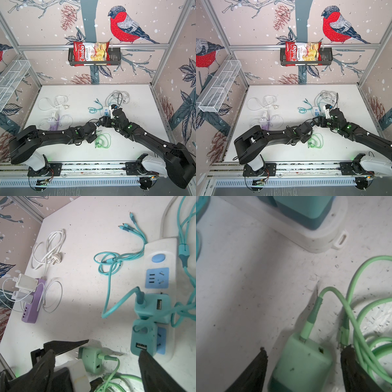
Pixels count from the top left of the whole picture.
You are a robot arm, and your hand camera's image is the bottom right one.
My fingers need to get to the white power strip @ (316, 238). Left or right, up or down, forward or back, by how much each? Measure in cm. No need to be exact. 1 centimetre right, 8 centimetres up, 4 centimetres forward
